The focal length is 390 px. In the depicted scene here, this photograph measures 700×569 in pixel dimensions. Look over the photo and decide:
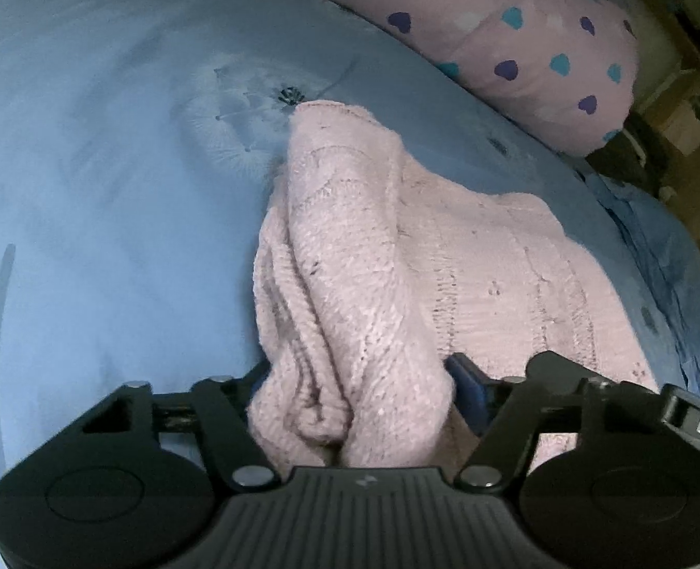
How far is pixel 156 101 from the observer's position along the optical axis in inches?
8.10

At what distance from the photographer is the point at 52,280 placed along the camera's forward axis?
0.413 feet

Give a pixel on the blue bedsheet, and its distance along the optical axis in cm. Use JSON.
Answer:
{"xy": [100, 215], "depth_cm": 15.2}

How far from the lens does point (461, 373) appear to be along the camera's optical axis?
127mm

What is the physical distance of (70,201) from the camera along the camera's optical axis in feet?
0.480

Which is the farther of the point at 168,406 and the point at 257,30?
the point at 257,30

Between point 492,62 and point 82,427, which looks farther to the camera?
point 492,62

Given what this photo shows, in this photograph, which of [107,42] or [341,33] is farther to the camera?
[341,33]

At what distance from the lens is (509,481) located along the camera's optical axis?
0.194 ft

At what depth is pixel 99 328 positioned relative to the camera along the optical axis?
0.129m

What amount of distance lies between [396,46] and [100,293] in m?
0.580

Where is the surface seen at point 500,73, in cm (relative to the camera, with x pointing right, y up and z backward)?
(25.6, 36.1, -55.6)

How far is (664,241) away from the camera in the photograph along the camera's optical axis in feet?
2.116

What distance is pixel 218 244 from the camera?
7.10 inches

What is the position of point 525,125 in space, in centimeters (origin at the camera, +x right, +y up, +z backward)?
(34.0, 30.8, -64.9)

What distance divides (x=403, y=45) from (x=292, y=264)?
1.870 feet

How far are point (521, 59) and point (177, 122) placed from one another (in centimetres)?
58.2

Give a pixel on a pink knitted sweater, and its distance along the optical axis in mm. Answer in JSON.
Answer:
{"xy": [369, 277], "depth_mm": 130}

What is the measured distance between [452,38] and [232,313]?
0.590m
